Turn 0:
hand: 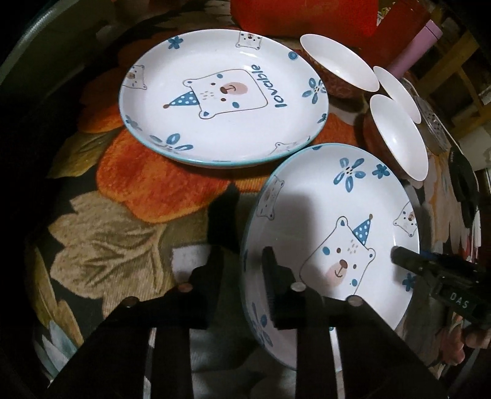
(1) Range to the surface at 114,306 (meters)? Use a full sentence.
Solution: The camera depth at the surface at 114,306 is 0.111 m.
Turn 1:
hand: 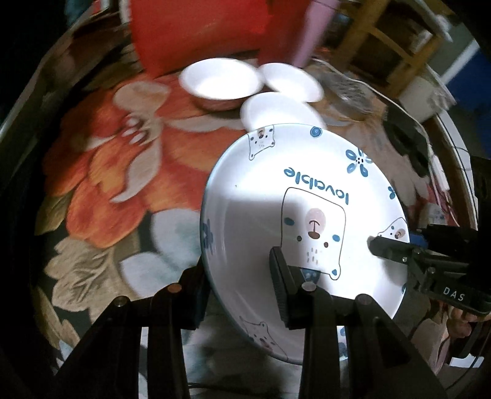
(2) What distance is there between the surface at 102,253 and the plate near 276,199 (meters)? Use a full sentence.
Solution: Going straight from the surface at 102,253 to the plate near 276,199 covers 0.200 m.
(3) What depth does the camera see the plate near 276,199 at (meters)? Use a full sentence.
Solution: In camera coordinates, the plate near 276,199 has a depth of 0.148 m.
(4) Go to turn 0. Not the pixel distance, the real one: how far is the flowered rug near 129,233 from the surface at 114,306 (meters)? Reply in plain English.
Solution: Straight-line distance, the flowered rug near 129,233 to the surface at 114,306: 0.065 m.
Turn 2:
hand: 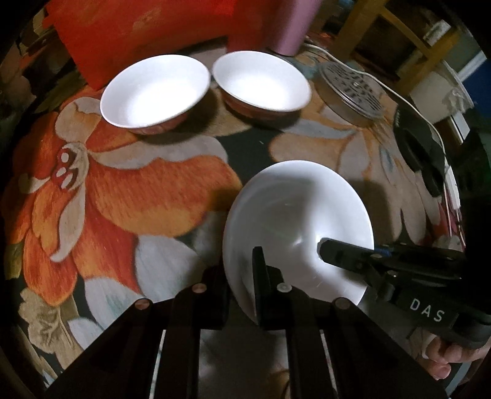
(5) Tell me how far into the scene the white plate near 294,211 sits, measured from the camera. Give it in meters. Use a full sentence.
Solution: Along the camera's viewing axis, the white plate near 294,211 is 0.147 m out.
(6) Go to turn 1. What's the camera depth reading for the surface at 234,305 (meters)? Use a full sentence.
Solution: The surface at 234,305 sits 0.094 m from the camera.
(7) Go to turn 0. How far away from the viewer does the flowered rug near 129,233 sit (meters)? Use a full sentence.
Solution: The flowered rug near 129,233 has a depth from the camera of 0.128 m.
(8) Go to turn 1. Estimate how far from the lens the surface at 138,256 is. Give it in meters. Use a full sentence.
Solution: Along the camera's viewing axis, the surface at 138,256 is 0.178 m out.
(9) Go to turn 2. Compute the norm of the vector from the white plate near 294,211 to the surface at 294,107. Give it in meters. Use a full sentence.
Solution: The segment joining the white plate near 294,211 and the surface at 294,107 has a length of 0.107 m.
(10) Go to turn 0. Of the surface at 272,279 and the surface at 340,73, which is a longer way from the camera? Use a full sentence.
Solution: Between the surface at 272,279 and the surface at 340,73, the object deeper in the scene is the surface at 340,73.
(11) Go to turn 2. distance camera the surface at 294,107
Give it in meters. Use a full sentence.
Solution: The depth of the surface at 294,107 is 0.168 m.
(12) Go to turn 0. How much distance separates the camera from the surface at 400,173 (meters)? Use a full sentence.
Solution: Seen from the camera, the surface at 400,173 lies at a depth of 0.143 m.
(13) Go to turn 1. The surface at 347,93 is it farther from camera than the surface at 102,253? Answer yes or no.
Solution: yes
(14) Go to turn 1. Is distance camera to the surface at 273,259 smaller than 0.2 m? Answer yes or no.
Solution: yes
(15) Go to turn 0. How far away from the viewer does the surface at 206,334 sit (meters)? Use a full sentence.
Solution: The depth of the surface at 206,334 is 0.119 m.
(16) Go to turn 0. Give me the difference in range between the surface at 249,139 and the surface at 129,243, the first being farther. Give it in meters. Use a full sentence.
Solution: Compared with the surface at 129,243, the surface at 249,139 is farther from the lens by 0.026 m.
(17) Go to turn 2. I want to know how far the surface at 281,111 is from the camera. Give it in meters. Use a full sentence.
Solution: The picture puts the surface at 281,111 at a depth of 0.159 m.
